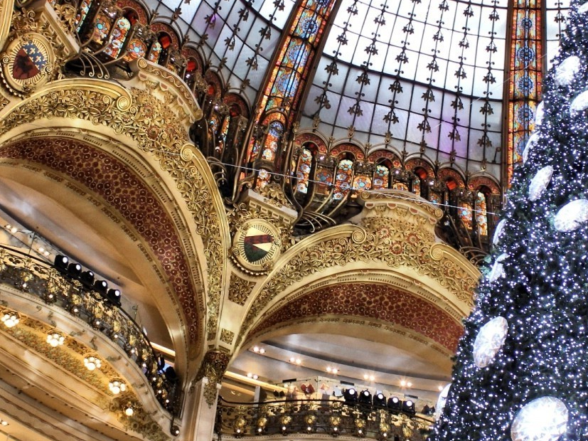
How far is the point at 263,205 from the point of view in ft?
65.2

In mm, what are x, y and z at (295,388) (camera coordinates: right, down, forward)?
(34, 3806, 21536)

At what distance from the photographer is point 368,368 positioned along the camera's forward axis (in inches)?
920

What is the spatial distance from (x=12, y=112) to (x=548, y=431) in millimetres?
11905

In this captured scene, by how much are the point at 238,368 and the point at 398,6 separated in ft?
30.1

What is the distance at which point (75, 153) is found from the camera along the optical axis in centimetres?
1804

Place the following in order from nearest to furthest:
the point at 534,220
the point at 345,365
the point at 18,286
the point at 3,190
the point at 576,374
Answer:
the point at 576,374, the point at 534,220, the point at 18,286, the point at 3,190, the point at 345,365

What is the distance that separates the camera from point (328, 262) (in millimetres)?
20686

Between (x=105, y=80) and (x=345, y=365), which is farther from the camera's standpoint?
(x=345, y=365)

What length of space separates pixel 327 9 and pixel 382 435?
925cm

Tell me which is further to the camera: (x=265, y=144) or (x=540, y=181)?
(x=265, y=144)

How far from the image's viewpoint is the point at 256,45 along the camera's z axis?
68.0 feet

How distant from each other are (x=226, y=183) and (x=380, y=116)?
437 cm

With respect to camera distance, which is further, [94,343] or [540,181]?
[94,343]

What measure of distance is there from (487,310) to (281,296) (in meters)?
12.1

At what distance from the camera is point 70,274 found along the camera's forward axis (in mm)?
17033

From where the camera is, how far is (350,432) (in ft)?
63.0

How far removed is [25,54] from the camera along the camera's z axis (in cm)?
1592

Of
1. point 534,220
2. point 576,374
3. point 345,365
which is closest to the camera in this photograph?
point 576,374

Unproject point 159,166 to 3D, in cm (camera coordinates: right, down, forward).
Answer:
(-262, -106, 1840)

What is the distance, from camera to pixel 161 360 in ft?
61.5

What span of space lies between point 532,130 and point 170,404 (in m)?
10.8

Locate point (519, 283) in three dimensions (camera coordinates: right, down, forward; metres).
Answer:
(1.93, 0.54, 8.10)
